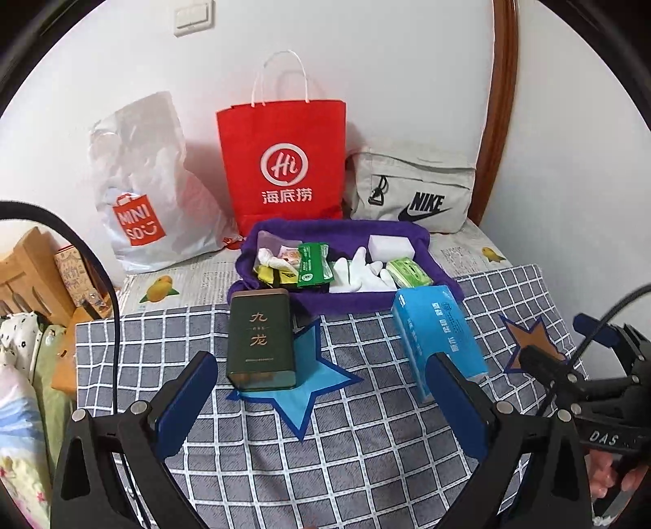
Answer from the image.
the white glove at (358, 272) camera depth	40cm.
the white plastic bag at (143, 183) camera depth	29cm.
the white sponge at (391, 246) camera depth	45cm.
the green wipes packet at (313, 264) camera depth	40cm.
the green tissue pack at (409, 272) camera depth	40cm.
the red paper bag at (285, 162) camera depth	41cm.
